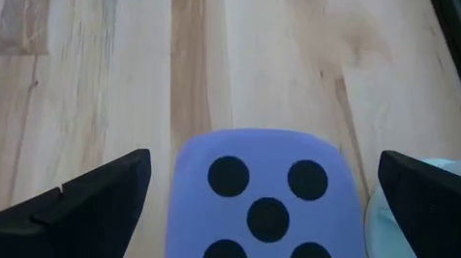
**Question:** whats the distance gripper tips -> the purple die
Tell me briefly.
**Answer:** The fingertips are 30 mm from the purple die.

